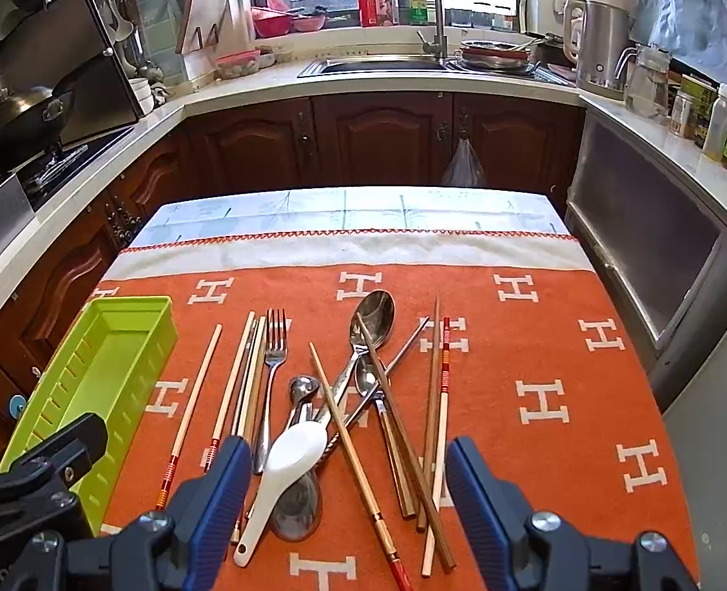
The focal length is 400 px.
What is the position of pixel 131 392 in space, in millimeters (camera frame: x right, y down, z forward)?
(-204, 81, 296)

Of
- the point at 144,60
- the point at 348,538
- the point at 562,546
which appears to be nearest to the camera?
the point at 562,546

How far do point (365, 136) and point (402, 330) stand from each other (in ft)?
2.504

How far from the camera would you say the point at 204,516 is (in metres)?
0.076

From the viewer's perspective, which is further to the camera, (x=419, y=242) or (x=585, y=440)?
(x=419, y=242)

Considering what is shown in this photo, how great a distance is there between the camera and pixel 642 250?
0.682 meters

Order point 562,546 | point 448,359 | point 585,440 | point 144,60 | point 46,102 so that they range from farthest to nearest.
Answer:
point 144,60 → point 46,102 → point 448,359 → point 585,440 → point 562,546

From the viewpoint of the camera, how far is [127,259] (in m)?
0.510

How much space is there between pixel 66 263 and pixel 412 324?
578 millimetres

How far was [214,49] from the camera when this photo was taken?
1.121 meters

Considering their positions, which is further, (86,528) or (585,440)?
(585,440)

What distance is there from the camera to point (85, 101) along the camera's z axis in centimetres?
77.3

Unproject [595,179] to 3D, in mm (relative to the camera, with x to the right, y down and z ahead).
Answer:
(598, -315, 865)

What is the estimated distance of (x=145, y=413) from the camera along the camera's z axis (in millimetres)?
314

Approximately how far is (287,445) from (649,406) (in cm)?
32.8

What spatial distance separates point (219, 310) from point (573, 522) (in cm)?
39.5

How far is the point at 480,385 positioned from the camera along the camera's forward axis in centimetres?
32.6

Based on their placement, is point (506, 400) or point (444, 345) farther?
point (444, 345)

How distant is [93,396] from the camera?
32.7 centimetres

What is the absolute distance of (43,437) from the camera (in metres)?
0.275

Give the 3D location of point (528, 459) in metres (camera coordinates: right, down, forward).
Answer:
(0.131, 0.124, 0.270)

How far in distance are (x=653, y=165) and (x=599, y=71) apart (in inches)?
17.30

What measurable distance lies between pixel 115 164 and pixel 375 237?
1.803ft
